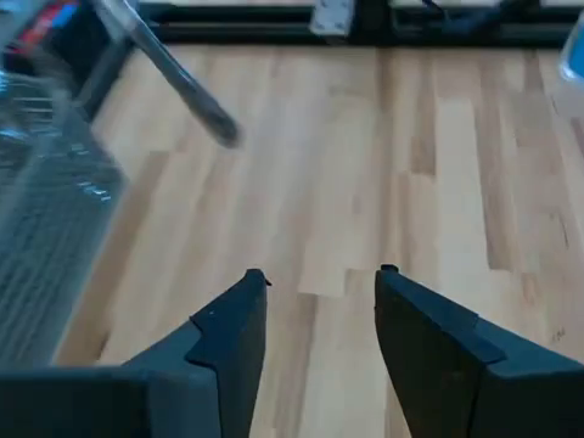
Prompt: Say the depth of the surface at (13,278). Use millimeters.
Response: 326 millimeters

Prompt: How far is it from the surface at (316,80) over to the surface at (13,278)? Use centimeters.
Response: 43.3 centimeters

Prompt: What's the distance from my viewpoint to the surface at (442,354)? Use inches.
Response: 2.7 inches

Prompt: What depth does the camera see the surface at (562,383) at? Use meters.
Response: 0.044 meters

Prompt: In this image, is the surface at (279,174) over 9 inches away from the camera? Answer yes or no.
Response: Yes

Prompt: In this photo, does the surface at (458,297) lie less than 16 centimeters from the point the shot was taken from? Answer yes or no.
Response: No

